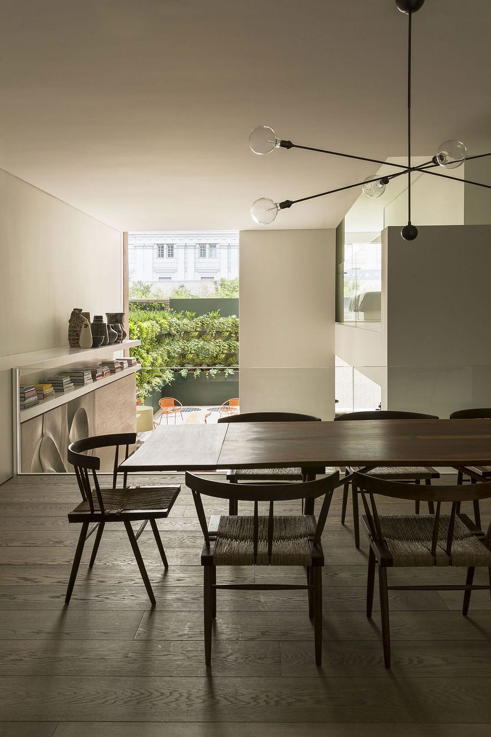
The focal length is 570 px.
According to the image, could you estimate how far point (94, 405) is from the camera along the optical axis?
6.62 metres

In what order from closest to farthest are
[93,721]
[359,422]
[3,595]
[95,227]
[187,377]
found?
1. [93,721]
2. [3,595]
3. [359,422]
4. [95,227]
5. [187,377]

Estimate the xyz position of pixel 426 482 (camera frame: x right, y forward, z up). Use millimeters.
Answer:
(1003, 3184, -633)

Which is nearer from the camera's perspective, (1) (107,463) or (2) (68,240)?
(2) (68,240)

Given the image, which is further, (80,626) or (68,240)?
(68,240)

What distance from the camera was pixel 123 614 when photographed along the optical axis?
7.95ft

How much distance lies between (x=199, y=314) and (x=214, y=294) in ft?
20.2

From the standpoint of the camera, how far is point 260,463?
7.57 ft

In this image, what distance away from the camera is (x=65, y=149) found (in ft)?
14.4

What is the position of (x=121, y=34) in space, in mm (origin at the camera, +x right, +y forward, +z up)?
(-563, 2604, 1515)

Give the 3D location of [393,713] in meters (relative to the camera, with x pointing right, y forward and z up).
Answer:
(0.47, 1.81, -1.09)

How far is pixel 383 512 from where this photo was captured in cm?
357

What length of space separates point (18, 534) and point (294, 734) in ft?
6.85

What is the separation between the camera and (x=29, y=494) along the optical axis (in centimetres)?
395

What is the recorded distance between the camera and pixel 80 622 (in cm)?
236

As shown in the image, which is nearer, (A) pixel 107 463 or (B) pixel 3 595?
(B) pixel 3 595

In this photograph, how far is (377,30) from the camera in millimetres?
2604

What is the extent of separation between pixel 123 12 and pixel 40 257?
3.57m

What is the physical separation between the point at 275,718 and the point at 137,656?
1.94 ft

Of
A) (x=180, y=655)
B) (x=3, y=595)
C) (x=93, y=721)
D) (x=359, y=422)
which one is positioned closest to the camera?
(x=93, y=721)

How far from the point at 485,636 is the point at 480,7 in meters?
2.58

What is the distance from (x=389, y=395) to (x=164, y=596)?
3.01m

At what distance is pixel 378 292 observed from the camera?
5.94 m
